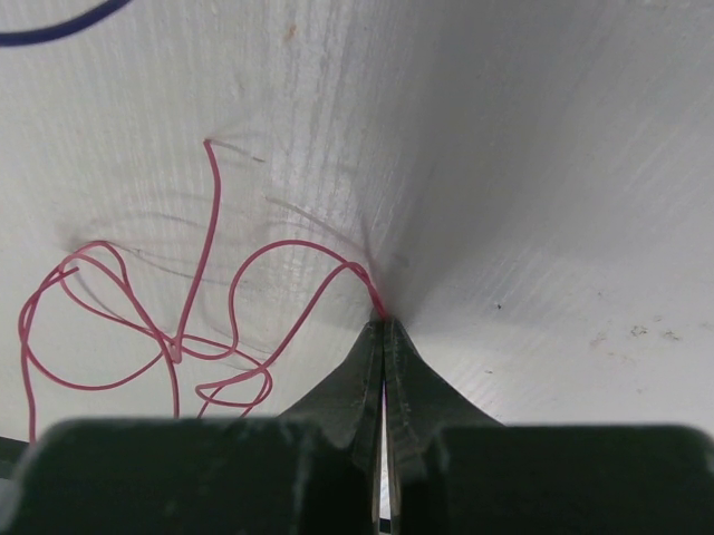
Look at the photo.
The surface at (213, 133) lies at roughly ten centimetres from the camera.
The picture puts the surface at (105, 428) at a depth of three centimetres.
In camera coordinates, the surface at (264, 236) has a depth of thirteen centimetres.
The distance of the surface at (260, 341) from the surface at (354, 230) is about seven centimetres.
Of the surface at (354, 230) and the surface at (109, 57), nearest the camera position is the surface at (109, 57).
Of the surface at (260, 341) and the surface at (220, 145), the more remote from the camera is the surface at (260, 341).
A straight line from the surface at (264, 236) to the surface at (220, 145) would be three centimetres long.
